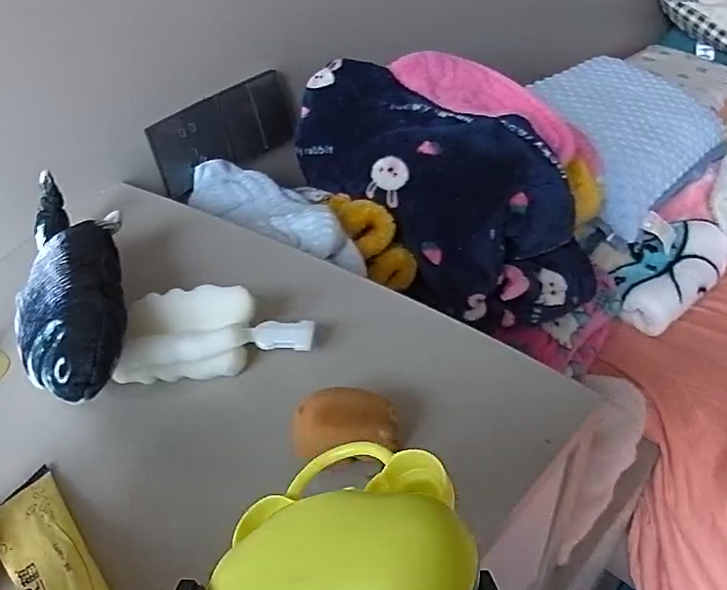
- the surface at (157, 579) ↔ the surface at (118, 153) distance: 454 mm
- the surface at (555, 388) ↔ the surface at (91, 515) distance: 235 mm
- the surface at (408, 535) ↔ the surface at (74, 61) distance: 547 mm
